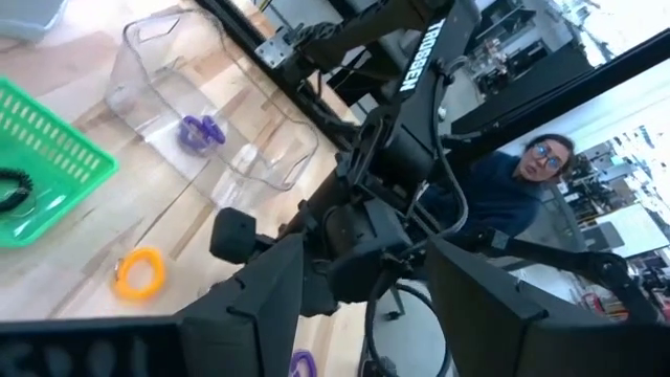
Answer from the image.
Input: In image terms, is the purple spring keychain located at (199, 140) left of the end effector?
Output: yes
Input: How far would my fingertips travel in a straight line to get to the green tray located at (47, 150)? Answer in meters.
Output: The separation between the fingertips and the green tray located at (47, 150) measures 0.380m.
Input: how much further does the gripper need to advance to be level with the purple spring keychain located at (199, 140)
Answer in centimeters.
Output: Looking down the gripper's axis, the fingertips are behind the purple spring keychain located at (199, 140) by 34.9cm.
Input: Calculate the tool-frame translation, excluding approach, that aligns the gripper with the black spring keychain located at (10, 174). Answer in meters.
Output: To line the gripper up with the black spring keychain located at (10, 174) in its own frame, it should move 0.320m left and 0.038m down.
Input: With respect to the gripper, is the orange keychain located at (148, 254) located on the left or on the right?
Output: Relative to the end effector, the orange keychain located at (148, 254) falls on the left.
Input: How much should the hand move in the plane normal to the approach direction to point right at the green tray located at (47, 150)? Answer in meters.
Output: The alignment correction needed for the green tray located at (47, 150) in the gripper's own frame is 0.301m left and 0.020m down.
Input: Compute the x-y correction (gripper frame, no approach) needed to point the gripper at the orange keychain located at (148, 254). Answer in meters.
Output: The in-plane displacement from the gripper axis to the orange keychain located at (148, 254) amounts to 0.224m left and 0.141m down.
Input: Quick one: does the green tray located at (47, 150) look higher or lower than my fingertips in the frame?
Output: The green tray located at (47, 150) is higher in the frame.
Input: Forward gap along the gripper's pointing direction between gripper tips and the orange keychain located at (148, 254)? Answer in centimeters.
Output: For the fingertips to be even with the orange keychain located at (148, 254), the arm must advance 23.4cm.
